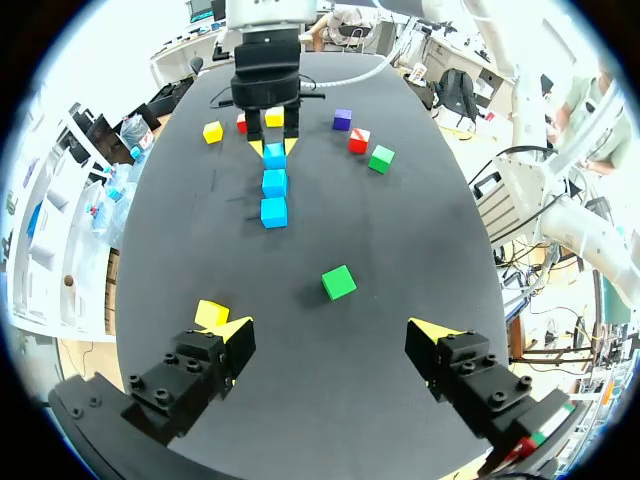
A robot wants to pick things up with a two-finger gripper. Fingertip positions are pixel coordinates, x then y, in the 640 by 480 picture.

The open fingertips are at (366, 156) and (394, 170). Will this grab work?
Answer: Yes

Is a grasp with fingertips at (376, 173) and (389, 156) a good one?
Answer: Yes

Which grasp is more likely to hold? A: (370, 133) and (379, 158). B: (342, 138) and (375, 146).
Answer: B

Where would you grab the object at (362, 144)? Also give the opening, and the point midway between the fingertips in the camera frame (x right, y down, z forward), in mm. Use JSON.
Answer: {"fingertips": [[344, 141], [372, 148]], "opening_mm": 50, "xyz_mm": [50, -173, 334]}

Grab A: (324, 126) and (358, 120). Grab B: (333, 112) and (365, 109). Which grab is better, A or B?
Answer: A

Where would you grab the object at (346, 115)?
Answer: [[329, 121], [355, 124]]

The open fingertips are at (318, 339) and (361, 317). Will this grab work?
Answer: No

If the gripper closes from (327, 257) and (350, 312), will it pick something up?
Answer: Yes

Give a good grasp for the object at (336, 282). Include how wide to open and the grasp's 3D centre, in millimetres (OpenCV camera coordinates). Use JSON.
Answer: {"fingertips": [[318, 294], [355, 275]], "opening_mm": 51, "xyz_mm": [10, 49, 252]}

